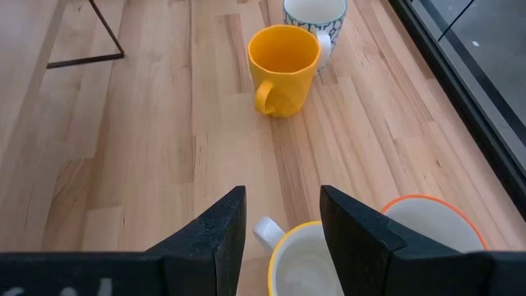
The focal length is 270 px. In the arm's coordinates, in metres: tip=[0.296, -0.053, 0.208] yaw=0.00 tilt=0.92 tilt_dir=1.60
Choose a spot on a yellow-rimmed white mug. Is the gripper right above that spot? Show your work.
Yellow-rimmed white mug: at (302, 270)
Spot straight below the gripper: (282, 250)
Error right in the image ≈ 0.019 m
Error up in the image ≈ -0.008 m
Image right, in the arm's axes = (cos(yaw), sin(yaw)) = (cos(0.00), sin(0.00)) = (1.000, 0.000)
Image up, in the arm's axes = (-sin(yaw), cos(yaw)) = (0.000, 1.000)
Move = error right × image right + error up × image up = 0.019 × (1.000, 0.000) + (-0.008) × (0.000, 1.000) = (0.019, -0.008) m
New position = tip + move = (0.296, -0.053) + (0.019, -0.008) = (0.315, -0.061) m
Length of the move = √(0.019² + (-0.008)²) = 0.021 m
Lined up (within 0.02 m)? 0.021 ≥ 0.02, so no
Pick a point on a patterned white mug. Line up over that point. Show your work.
Patterned white mug: at (315, 15)
Spot straight below the gripper: (282, 250)
Error right in the image ≈ 0.053 m
Error up in the image ≈ 0.298 m
Image right, in the arm's axes = (cos(yaw), sin(yaw)) = (cos(0.00), sin(0.00)) = (1.000, 0.000)
Image up, in the arm's axes = (-sin(yaw), cos(yaw)) = (0.000, 1.000)
Move = error right × image right + error up × image up = 0.053 × (1.000, 0.000) + 0.298 × (0.000, 1.000) = (0.053, 0.298) m
New position = tip + move = (0.296, -0.053) + (0.053, 0.298) = (0.349, 0.245) m
Length of the move = √(0.053² + 0.298²) = 0.303 m
Already lined up (within 0.02 m)? 0.303 ≥ 0.02, so no
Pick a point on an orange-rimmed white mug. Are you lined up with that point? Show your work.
Orange-rimmed white mug: at (419, 210)
Spot straight below the gripper: (282, 250)
Error right in the image ≈ 0.119 m
Error up in the image ≈ 0.033 m
Image right, in the arm's axes = (cos(yaw), sin(yaw)) = (cos(0.00), sin(0.00)) = (1.000, 0.000)
Image up, in the arm's axes = (-sin(yaw), cos(yaw)) = (0.000, 1.000)
Move = error right × image right + error up × image up = 0.119 × (1.000, 0.000) + 0.033 × (0.000, 1.000) = (0.119, 0.033) m
New position = tip + move = (0.296, -0.053) + (0.119, 0.033) = (0.415, -0.020) m
Length of the move = √(0.119² + 0.033²) = 0.123 m
Lined up (within 0.02 m)? 0.123 ≥ 0.02, so no
